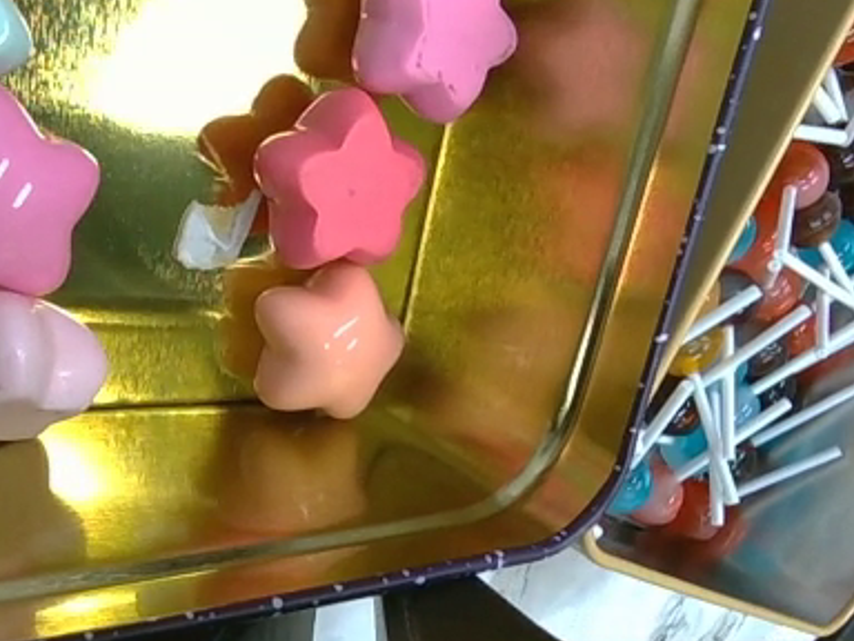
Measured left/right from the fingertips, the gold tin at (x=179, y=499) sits 1.8 cm to the left.
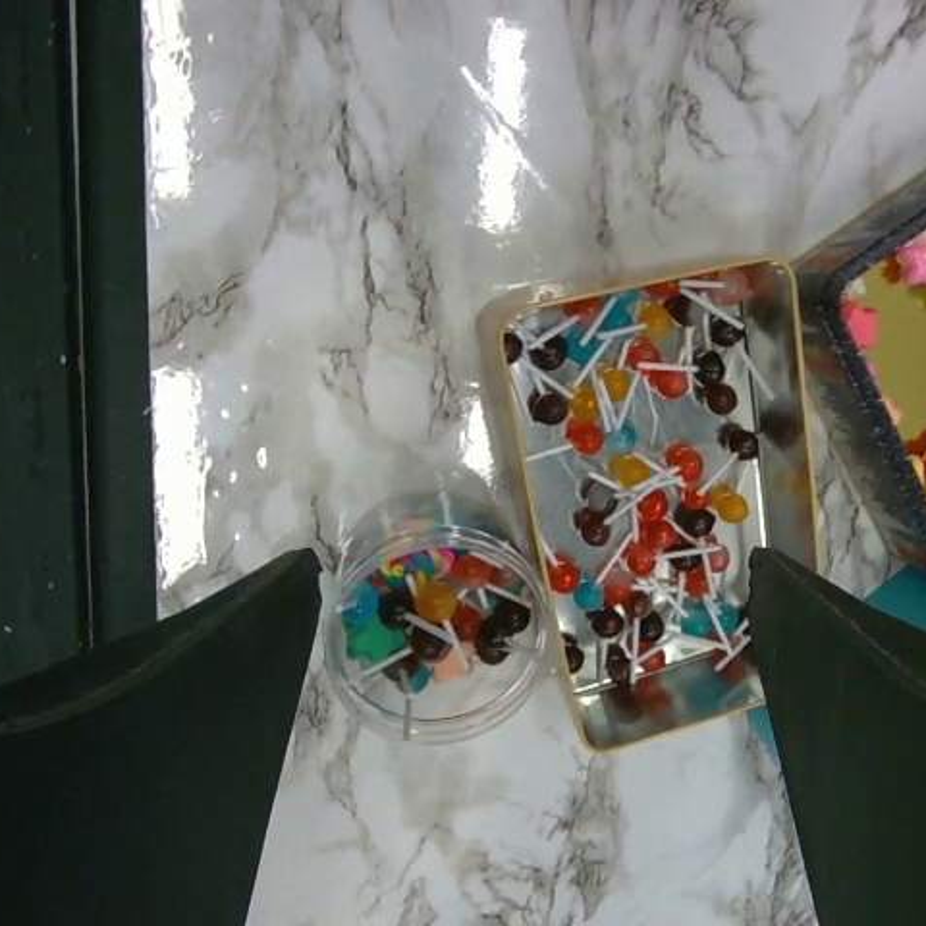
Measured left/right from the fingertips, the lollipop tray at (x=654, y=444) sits 4.8 cm to the right.
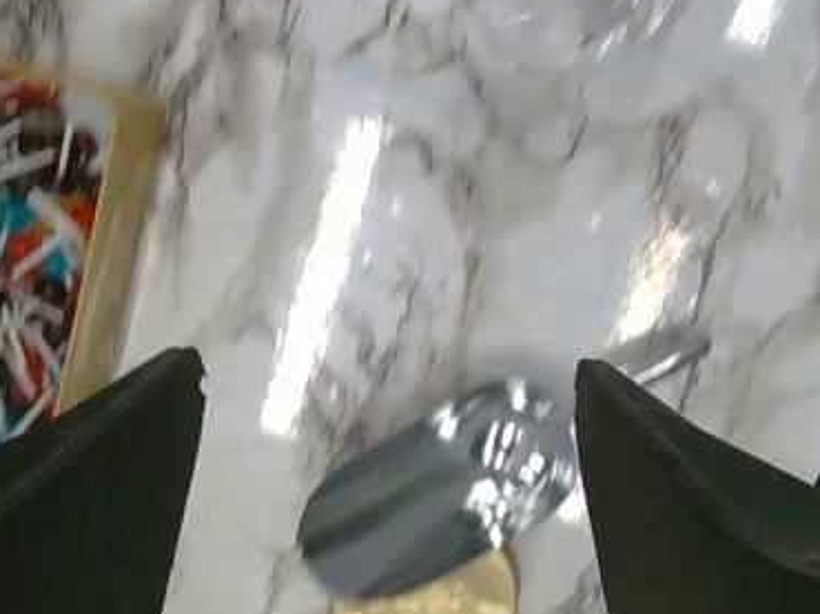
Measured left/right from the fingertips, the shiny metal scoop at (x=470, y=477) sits 2.8 cm to the right.
